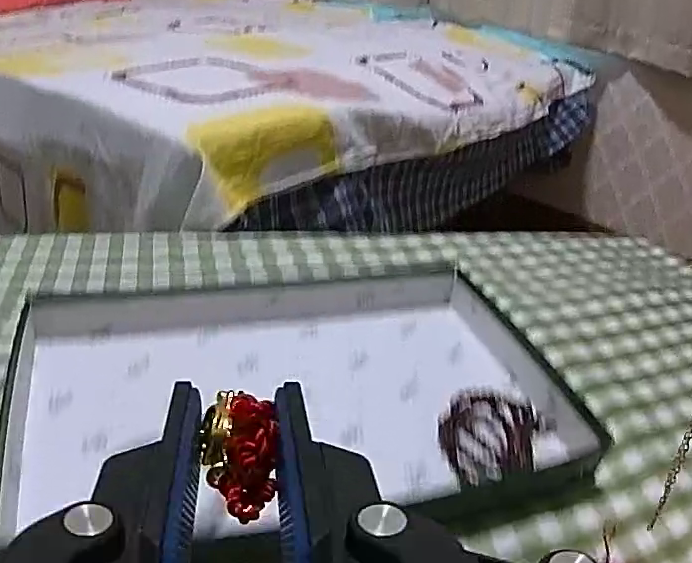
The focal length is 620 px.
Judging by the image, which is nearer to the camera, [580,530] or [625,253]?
[580,530]

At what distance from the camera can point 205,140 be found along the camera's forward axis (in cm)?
61.1

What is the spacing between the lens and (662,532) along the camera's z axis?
0.309 metres

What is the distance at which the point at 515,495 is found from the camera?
31.6cm

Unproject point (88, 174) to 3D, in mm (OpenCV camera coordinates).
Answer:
(-313, -131, 699)

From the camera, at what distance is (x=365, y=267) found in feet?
1.899

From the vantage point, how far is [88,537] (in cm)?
7.1

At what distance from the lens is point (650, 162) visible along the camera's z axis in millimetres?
1661

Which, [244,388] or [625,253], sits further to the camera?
[625,253]

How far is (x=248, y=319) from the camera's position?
1.455ft

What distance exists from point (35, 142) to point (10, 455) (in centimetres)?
60.3

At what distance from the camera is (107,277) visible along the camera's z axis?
0.510 m

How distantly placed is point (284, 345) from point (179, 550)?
35.2cm

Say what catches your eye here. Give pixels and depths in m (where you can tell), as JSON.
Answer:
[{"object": "dark beaded bracelet", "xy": [489, 436]}, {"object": "shallow rectangular box", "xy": [529, 351], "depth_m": 0.405}]

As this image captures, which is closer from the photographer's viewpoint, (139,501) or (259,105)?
(139,501)

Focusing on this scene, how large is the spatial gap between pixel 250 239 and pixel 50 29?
1.096 meters

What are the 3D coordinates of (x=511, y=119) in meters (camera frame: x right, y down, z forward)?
(0.362, -0.337, 1.254)

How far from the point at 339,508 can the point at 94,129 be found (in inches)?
27.25
